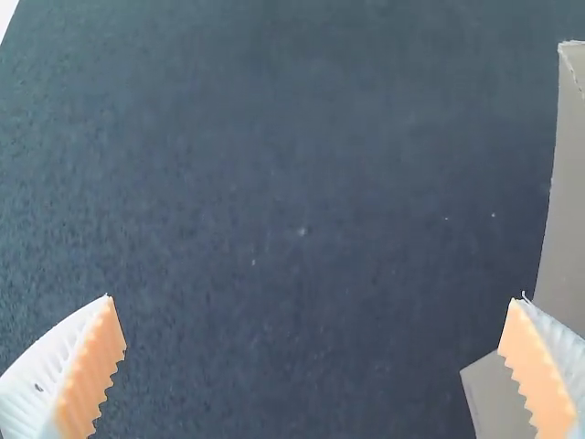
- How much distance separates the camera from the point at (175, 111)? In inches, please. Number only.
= 14.0
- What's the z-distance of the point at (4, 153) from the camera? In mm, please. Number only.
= 341
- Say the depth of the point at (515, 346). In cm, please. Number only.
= 11.6
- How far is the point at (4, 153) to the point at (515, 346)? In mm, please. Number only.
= 396
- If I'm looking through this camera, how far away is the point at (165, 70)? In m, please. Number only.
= 0.373
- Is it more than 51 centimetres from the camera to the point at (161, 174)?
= No
